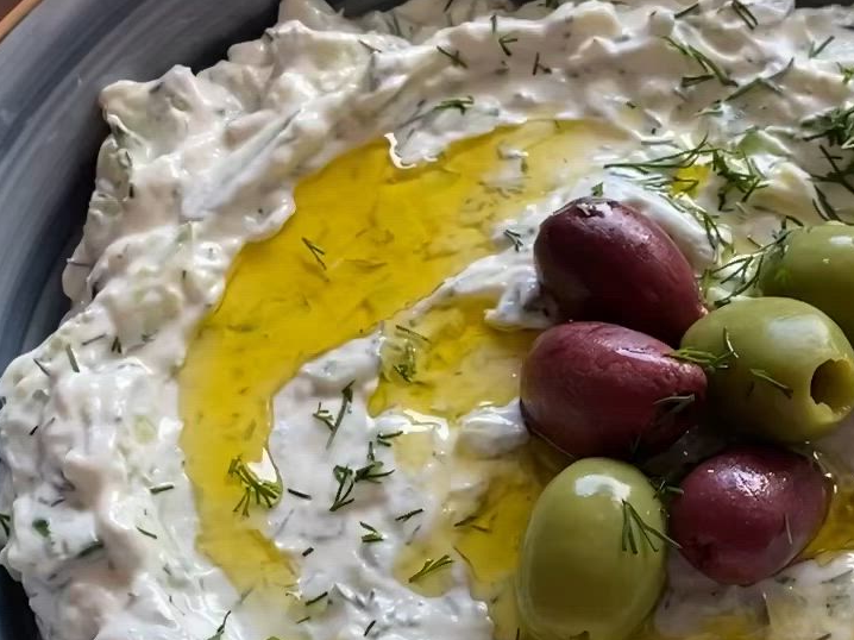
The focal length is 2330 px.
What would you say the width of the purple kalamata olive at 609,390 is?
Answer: about 1.5 cm
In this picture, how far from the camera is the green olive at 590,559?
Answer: about 27.2 cm
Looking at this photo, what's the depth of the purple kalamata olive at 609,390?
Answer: about 28.3 cm
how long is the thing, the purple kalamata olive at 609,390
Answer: about 2.2 cm
